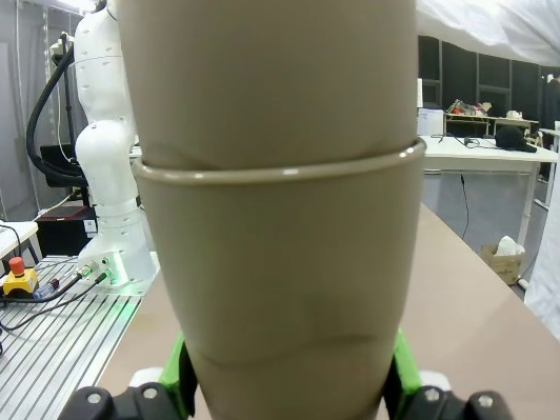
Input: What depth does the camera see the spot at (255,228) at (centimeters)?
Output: 6.6 cm
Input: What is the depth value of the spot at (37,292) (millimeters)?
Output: 794 mm
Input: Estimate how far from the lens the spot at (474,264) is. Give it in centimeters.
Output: 63.0 cm
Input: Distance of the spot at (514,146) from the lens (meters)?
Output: 1.884 m
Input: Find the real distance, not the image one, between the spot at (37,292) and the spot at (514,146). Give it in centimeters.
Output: 233.5 cm
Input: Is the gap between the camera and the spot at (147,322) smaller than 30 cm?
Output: no
